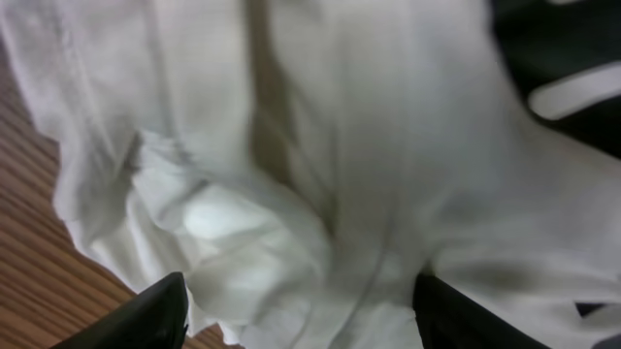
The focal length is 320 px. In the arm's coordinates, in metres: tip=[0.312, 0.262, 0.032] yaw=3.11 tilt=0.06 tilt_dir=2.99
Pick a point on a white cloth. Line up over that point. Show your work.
White cloth: pixel (320, 174)
Spot straight below the gripper: (304, 254)
Gap right in the image ~ 0.006 m
Gap up in the image ~ 0.027 m
Image right, in the arm's axes = (cos(yaw), sin(yaw)) = (cos(3.11), sin(3.11)) = (-1.000, 0.032)
Image up, in the arm's axes = (-sin(yaw), cos(yaw)) = (-0.032, -1.000)
Move = gap right * image right + gap up * image up = 0.006 * (-1.000, 0.032) + 0.027 * (-0.032, -1.000) = (-0.007, -0.027) m
Goal = tip + move = (0.312, 0.262) + (-0.007, -0.027) = (0.305, 0.235) m
Distance to move = sqrt((-0.007)**2 + (-0.027)**2) = 0.028 m
Lined up to begin with (within 0.02 m)? 0.028 >= 0.02, so no
